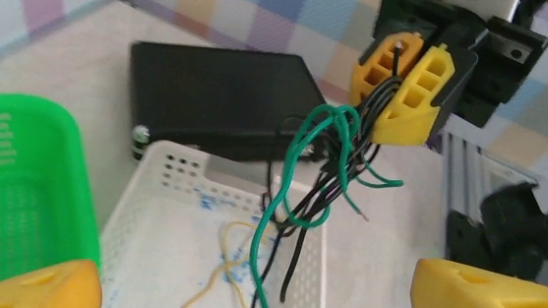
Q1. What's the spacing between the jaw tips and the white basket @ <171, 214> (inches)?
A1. Roughly 15.6 inches.

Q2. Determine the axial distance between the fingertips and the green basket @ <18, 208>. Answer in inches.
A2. Roughly 11.0 inches.

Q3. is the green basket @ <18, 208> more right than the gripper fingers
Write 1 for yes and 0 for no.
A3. 0

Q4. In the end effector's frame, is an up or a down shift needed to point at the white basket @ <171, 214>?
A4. Down.

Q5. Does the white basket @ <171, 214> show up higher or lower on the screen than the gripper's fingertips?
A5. Higher.

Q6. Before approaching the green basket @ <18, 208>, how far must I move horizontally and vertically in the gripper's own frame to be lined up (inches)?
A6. 10.2 inches to the left / 7.3 inches down.

